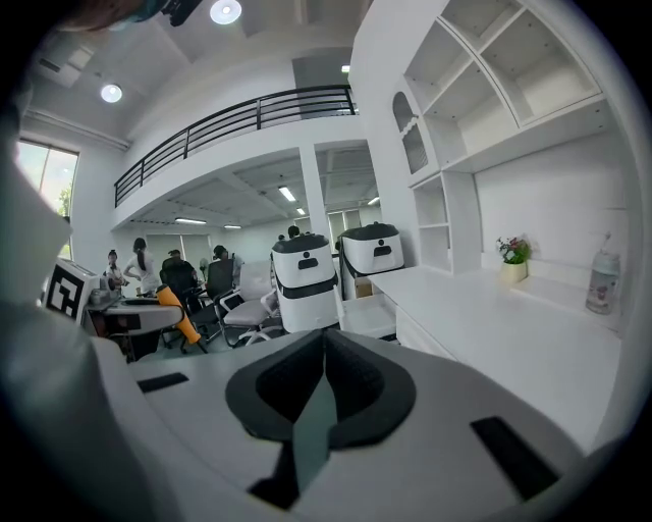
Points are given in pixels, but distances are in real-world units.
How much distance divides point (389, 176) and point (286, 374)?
1.862m

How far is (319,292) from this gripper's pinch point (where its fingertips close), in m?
1.192

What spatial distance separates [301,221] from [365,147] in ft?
11.861

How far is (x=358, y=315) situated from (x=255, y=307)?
3.666 ft

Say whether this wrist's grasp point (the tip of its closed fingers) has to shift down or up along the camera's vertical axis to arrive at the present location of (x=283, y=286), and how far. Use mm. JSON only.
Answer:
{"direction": "down", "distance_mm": 191}

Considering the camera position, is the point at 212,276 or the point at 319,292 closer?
the point at 319,292

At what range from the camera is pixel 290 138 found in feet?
5.830

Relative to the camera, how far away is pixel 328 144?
186.6cm

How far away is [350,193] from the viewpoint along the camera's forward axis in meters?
4.761

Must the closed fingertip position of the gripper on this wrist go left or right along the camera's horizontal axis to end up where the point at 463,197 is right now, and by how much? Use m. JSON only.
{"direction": "right", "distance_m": 0.655}

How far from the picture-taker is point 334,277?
1369 mm

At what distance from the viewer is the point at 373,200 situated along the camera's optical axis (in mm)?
4932

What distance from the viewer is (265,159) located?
76.38 inches

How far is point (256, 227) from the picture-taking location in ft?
17.274

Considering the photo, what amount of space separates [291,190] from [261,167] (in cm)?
125.6

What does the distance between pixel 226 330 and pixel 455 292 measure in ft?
8.355

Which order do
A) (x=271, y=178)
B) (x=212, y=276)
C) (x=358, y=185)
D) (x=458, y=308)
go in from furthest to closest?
(x=358, y=185) → (x=271, y=178) → (x=212, y=276) → (x=458, y=308)

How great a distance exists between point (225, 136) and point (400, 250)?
10.206 feet

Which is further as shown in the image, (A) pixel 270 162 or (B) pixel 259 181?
(B) pixel 259 181

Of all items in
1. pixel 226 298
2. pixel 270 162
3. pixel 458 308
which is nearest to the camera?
pixel 458 308

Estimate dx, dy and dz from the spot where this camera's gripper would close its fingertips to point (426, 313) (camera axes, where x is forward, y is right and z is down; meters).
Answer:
(0.312, 0.314, 0.122)

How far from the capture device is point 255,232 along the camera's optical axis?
5.276 meters

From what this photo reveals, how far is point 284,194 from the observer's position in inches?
133.14

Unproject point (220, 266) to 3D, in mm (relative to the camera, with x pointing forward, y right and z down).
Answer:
(1705, -1345, 114)

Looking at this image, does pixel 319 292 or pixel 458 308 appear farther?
pixel 319 292

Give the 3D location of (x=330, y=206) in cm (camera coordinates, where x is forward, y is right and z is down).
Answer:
(515.0, 9.1, -175.7)

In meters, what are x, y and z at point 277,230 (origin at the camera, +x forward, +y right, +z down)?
(5.255, -1.776, -0.939)
